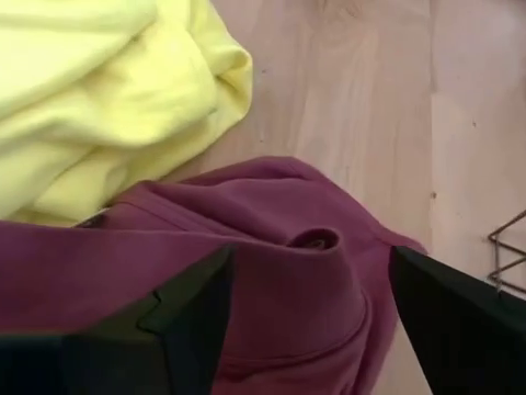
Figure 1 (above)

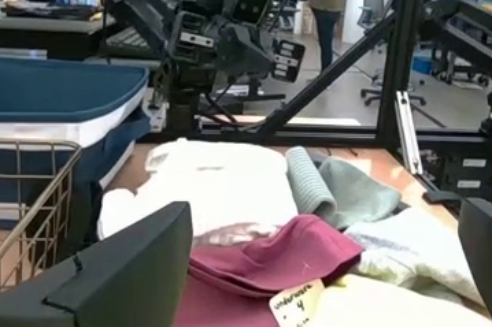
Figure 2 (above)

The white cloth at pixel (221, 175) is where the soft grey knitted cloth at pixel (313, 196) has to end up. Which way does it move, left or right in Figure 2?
left
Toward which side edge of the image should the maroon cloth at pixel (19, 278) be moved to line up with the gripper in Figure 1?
right
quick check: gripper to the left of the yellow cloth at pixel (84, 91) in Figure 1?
nope
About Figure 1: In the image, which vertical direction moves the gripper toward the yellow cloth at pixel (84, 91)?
up
